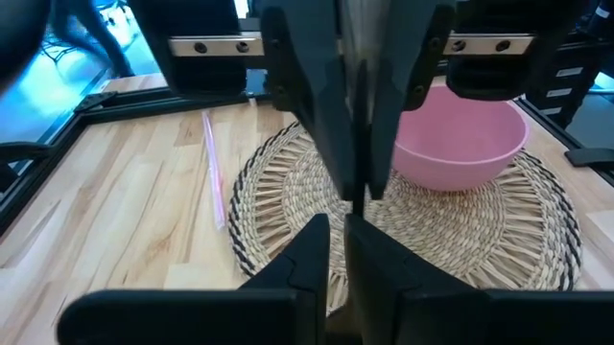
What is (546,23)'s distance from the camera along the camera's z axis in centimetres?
12.7

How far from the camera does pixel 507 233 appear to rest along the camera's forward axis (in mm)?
311

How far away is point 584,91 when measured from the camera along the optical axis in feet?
1.954

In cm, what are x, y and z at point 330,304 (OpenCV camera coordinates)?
(1.9, 11.6, 27.7)

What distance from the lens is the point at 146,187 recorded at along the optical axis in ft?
1.400

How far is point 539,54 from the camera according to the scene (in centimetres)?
13.6

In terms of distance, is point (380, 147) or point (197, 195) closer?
point (380, 147)

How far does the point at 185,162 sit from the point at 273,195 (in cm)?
16.4

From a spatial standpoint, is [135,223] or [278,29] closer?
[278,29]

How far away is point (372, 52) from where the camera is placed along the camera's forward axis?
0.117m

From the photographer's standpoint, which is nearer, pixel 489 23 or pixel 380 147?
pixel 380 147

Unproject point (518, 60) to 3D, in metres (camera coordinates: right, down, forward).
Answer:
(0.097, -0.053, 0.142)

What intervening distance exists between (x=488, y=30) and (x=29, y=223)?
1.729ft

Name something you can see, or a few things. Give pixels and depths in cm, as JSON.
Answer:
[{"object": "woven mat", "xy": [287, 192], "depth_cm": 38.7}]

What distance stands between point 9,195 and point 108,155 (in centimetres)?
13.0

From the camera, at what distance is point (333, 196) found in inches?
14.70

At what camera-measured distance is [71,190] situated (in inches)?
17.22

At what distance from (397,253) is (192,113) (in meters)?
0.555
